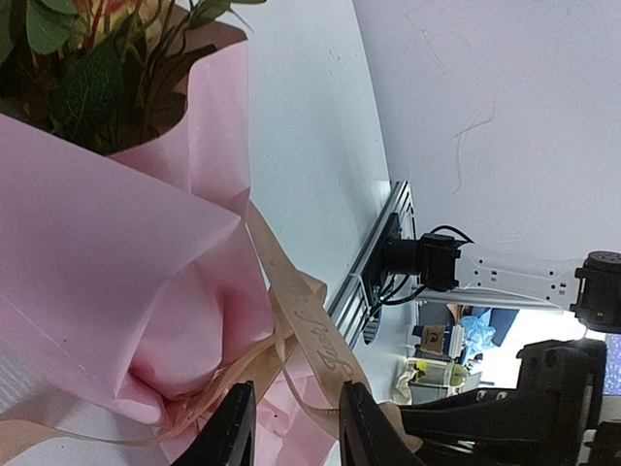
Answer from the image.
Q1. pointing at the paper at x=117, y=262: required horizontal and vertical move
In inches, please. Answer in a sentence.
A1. Move 2.1 inches to the left and 1.6 inches up to align with the paper at x=117, y=262.

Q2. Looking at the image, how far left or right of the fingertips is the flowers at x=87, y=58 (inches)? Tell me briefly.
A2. Estimate: 3.1 inches to the left.

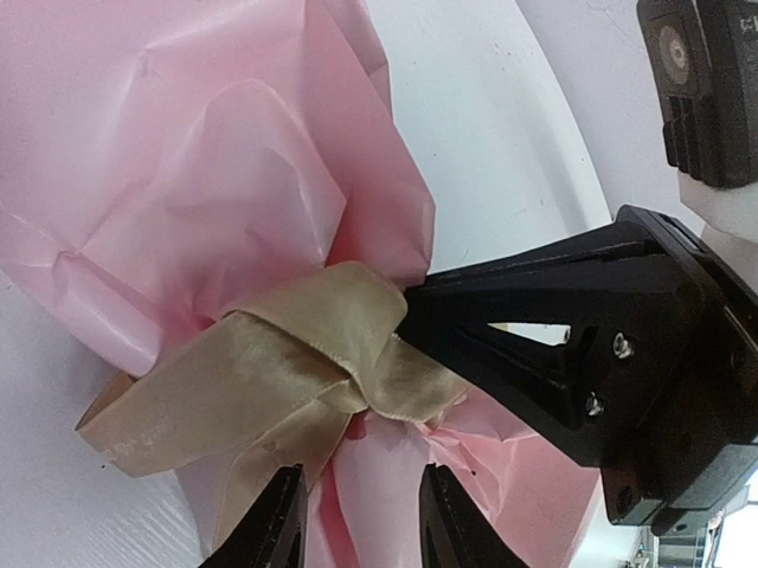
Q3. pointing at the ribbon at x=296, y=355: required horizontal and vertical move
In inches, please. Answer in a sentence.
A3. Move 0.7 inches to the left and 1.1 inches up to align with the ribbon at x=296, y=355.

